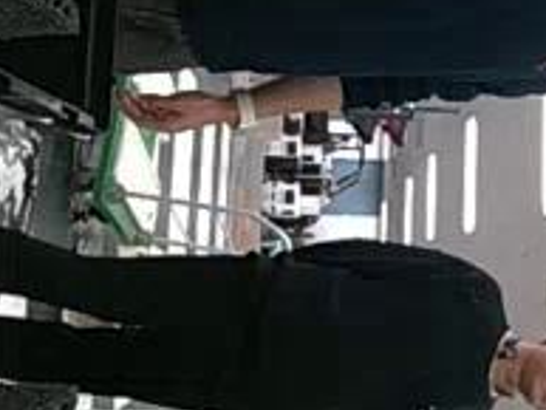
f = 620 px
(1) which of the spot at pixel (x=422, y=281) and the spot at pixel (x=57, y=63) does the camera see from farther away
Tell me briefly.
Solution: The spot at pixel (x=422, y=281) is deeper.
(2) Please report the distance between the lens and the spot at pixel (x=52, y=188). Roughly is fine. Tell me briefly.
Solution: That's 2.5 meters.
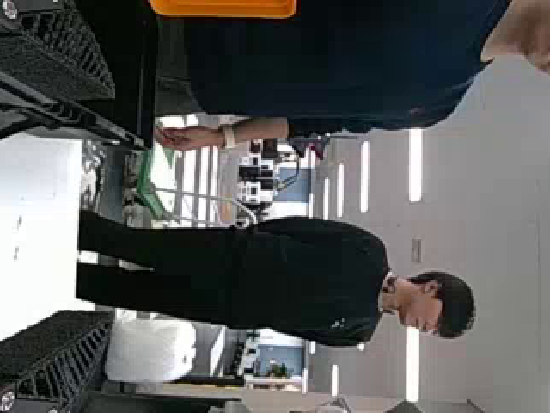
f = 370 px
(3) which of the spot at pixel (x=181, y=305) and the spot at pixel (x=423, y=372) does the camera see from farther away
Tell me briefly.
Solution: The spot at pixel (x=423, y=372) is deeper.
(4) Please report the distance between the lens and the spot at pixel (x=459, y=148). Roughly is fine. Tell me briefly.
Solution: That's 3.5 meters.
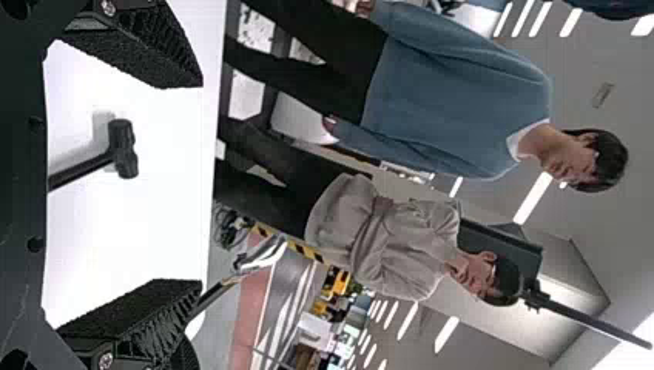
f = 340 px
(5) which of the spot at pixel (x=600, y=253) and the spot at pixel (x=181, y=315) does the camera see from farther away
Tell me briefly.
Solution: The spot at pixel (x=600, y=253) is deeper.
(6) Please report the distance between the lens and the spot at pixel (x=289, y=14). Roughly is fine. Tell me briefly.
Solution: That's 1.2 meters.
